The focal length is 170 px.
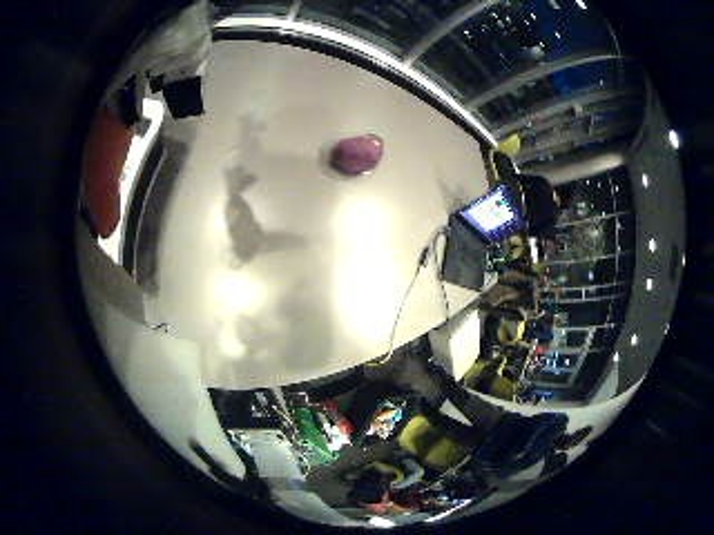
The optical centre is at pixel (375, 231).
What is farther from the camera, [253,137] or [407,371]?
[407,371]

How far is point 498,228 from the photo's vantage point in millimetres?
654

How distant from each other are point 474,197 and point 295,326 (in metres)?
0.89

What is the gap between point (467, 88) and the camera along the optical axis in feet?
6.78

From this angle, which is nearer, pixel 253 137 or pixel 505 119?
pixel 253 137

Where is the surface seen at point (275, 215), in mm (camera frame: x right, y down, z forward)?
(-205, -13, 299)

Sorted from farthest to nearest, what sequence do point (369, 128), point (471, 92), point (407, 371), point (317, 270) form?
point (471, 92) > point (407, 371) > point (369, 128) > point (317, 270)

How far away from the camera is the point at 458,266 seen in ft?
1.93

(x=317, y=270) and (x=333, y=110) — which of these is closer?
(x=317, y=270)

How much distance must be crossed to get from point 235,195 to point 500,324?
319.8 centimetres

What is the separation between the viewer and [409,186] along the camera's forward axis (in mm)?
521

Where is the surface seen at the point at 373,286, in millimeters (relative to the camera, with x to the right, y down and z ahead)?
(-13, 160, 397)

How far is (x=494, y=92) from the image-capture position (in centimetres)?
161.6

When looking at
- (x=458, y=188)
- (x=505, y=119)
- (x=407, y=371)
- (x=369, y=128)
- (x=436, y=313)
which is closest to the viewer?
(x=369, y=128)

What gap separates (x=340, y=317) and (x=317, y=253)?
154 millimetres

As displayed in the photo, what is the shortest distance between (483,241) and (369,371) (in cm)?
118.0

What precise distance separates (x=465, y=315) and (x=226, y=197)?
1728 mm

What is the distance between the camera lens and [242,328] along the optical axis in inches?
8.67

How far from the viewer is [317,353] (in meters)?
0.29

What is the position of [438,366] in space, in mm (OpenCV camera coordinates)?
(478, 1164, 1018)

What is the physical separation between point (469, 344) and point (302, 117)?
6.248 feet

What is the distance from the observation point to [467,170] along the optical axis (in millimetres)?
790

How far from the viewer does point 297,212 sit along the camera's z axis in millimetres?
325
